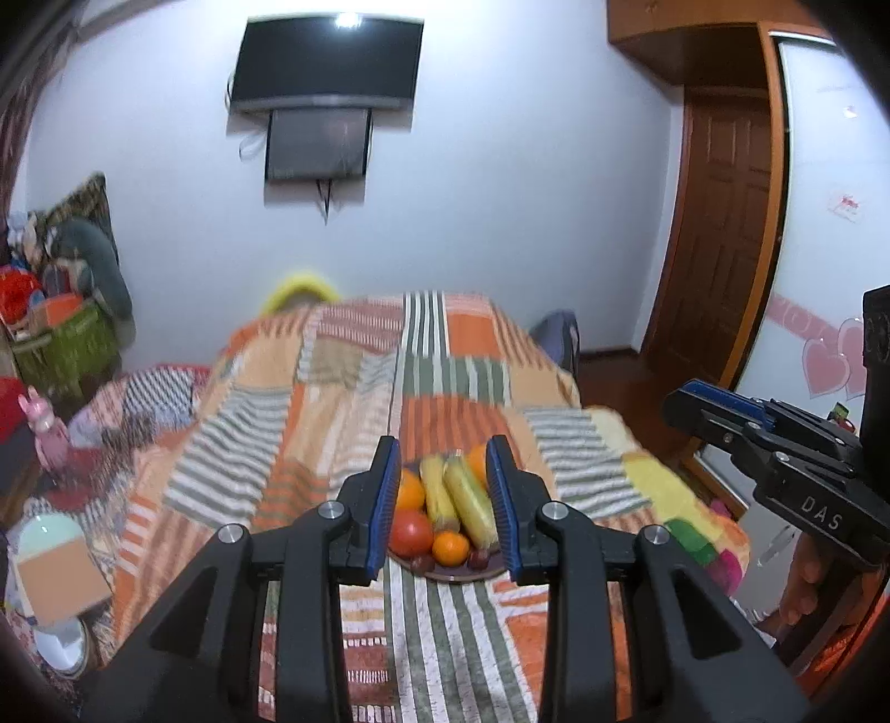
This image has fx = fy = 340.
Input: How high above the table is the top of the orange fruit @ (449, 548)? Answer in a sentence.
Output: The top of the orange fruit @ (449, 548) is 2.5cm above the table.
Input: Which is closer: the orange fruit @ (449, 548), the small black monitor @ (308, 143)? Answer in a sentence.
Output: Of the orange fruit @ (449, 548) and the small black monitor @ (308, 143), nearest the camera position is the orange fruit.
